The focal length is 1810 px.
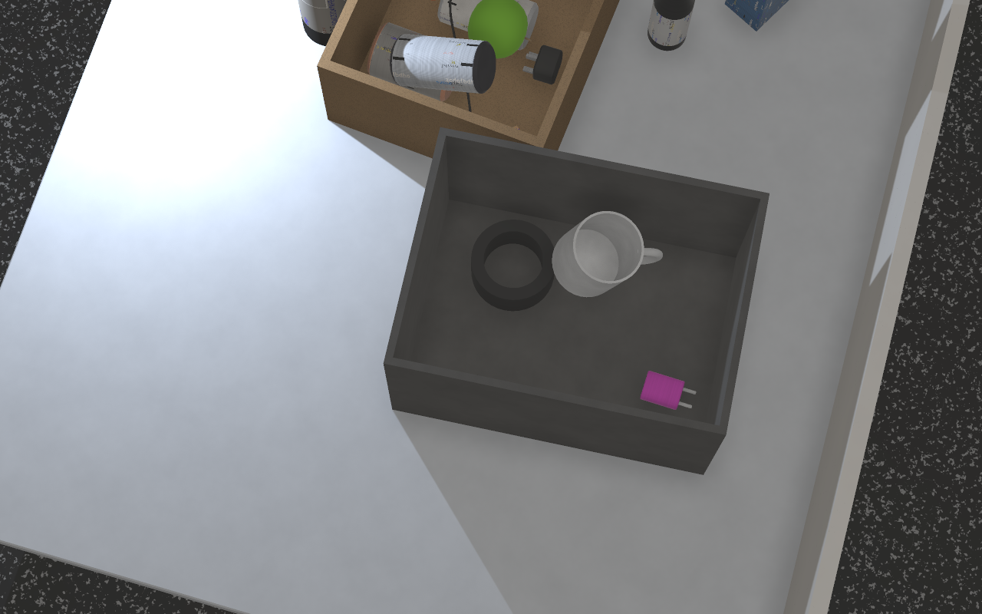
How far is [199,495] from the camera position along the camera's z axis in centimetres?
225.8

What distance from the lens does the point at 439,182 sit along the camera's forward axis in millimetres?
2199

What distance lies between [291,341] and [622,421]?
0.470 m

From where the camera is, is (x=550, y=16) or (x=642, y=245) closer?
(x=642, y=245)

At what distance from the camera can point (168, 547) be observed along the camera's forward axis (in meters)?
2.238

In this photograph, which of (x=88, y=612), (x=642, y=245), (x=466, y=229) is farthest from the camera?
(x=88, y=612)

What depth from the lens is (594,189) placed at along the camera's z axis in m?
2.227

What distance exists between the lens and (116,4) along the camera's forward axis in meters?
2.456

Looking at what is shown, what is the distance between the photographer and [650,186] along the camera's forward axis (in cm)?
217.9

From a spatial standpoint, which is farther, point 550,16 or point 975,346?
point 975,346

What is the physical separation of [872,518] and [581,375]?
1.047 metres

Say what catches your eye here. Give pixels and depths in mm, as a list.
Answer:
- plug (664, 391): 2271 mm
- mug (600, 254): 2306 mm

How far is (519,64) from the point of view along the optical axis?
243.0 centimetres

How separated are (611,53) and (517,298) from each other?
0.388 m

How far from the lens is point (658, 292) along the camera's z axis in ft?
7.666

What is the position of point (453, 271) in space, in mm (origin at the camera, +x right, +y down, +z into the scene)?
(-48, -46, 2343)

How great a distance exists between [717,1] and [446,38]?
1.357 feet

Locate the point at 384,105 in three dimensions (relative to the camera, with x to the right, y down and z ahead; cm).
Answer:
(-13.4, -25.4, 228.2)
